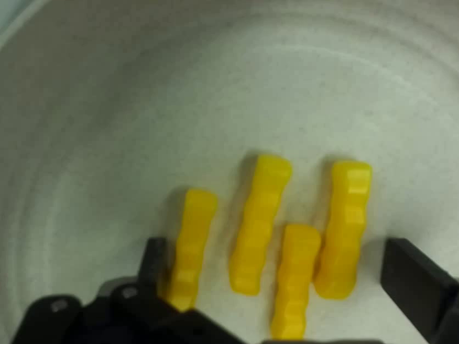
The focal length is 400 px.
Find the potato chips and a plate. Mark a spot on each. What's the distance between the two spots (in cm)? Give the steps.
Potato chips: pixel (260, 220), depth ~ 15.4 cm
Plate: pixel (104, 110), depth ~ 14.4 cm
Gap in the image plane ~ 7.0 cm
Depth gap = 15.4 - 14.4 = 1.0 cm
Distance = sqrt(gap in the image plane**2 + depth gap**2) = sqrt(7.0**2 + 1.0**2) = 7.1 cm
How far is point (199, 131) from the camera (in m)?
0.15
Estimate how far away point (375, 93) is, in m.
0.15
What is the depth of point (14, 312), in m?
0.16
